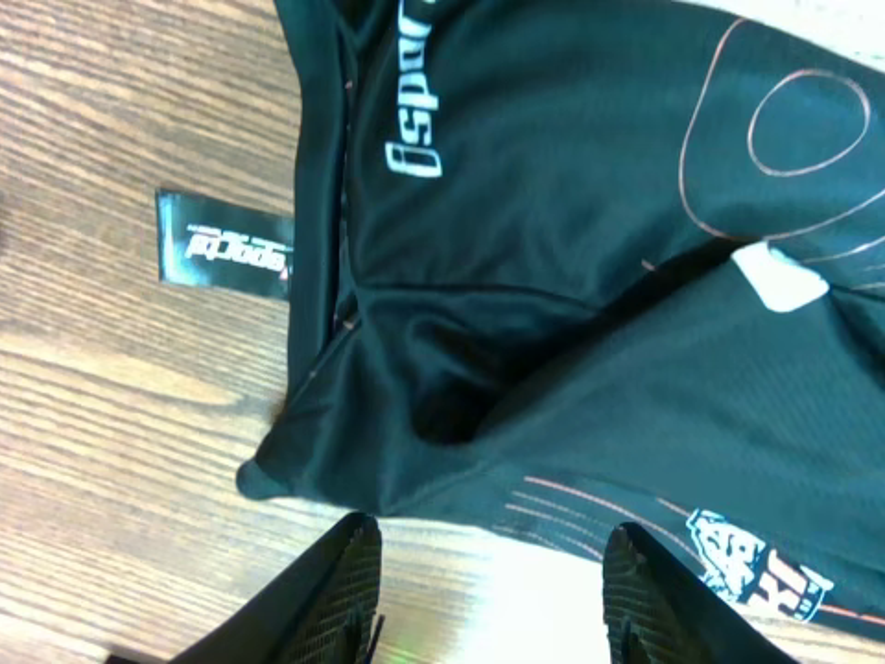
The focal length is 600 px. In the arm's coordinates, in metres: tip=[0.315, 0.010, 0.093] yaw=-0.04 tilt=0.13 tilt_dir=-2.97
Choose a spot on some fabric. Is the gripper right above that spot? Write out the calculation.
Fabric: at (565, 379)
Where the gripper would land: (534, 301)
Gap right in the picture ≈ 0.010 m
Gap up in the picture ≈ -0.022 m
Picture right, in the arm's axes = (cos(yaw), sin(yaw)) = (cos(-0.04), sin(-0.04)) = (0.999, -0.040)
Picture up, in the arm's axes = (-sin(yaw), cos(yaw)) = (0.040, 0.999)
Move = gap right × picture right + gap up × picture up = 0.010 × (0.999, -0.040) + (-0.022) × (0.040, 0.999) = (0.009, -0.022) m
Target = tip + move = (0.315, 0.010) + (0.009, -0.022) = (0.324, -0.012) m
Length of the move = √(0.009² + (-0.022)²) = 0.024 m
Lined up (within 0.02 m)? 0.024 ≥ 0.02, so no
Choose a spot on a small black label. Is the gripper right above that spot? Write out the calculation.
Small black label: at (225, 242)
Where the gripper would land: (534, 301)
Gap right in the picture ≈ -0.099 m
Gap up in the picture ≈ 0.010 m
Picture right, in the arm's axes = (cos(yaw), sin(yaw)) = (cos(-0.04), sin(-0.04)) = (0.999, -0.040)
Picture up, in the arm's axes = (-sin(yaw), cos(yaw)) = (0.040, 0.999)
Move = gap right × picture right + gap up × picture up = -0.099 × (0.999, -0.040) + 0.010 × (0.040, 0.999) = (-0.099, 0.014) m
Target = tip + move = (0.315, 0.010) + (-0.099, 0.014) = (0.216, 0.024) m
Length of the move = √((-0.099)² + 0.014²) = 0.100 m
Lined up (within 0.02 m)? 0.100 ≥ 0.02, so no
